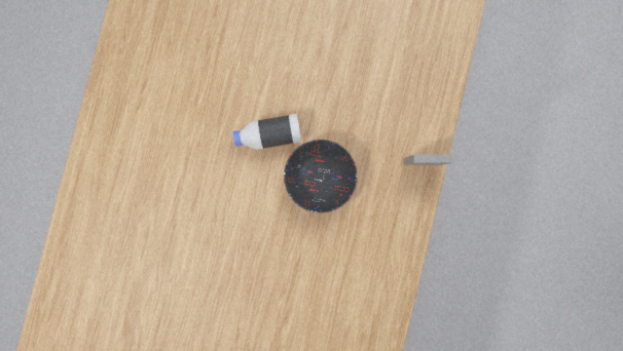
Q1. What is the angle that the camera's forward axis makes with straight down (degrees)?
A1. 2°

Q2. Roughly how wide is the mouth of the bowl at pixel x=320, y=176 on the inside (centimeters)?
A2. 13 cm

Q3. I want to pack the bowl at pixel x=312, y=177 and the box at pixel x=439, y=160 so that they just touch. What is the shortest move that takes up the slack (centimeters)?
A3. 10 cm

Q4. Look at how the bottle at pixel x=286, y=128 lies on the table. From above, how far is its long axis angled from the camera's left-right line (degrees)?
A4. 10°

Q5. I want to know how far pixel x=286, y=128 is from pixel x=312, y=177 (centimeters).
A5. 12 cm

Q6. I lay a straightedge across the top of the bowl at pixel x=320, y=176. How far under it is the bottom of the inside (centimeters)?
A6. 5 cm

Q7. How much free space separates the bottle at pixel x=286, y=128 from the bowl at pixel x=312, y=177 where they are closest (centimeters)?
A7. 1 cm

